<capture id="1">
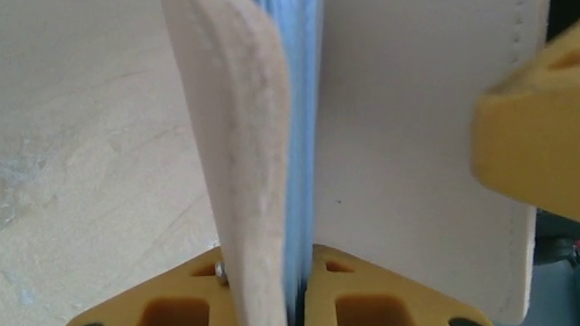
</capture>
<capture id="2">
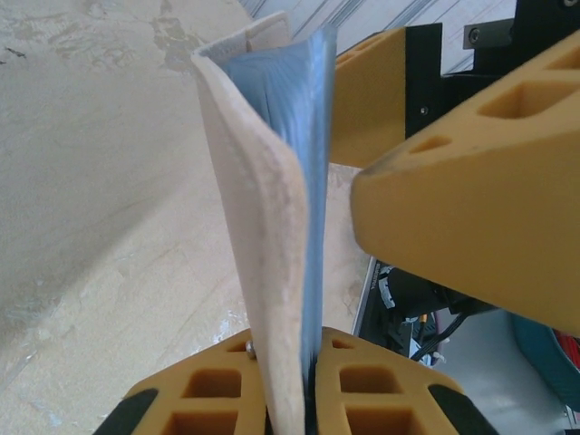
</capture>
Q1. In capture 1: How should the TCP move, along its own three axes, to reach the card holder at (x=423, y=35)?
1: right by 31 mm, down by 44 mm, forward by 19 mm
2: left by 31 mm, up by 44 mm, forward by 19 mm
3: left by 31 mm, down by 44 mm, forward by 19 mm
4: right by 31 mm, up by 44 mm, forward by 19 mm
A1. 4: right by 31 mm, up by 44 mm, forward by 19 mm

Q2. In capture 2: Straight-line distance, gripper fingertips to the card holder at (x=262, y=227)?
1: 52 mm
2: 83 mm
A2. 1: 52 mm

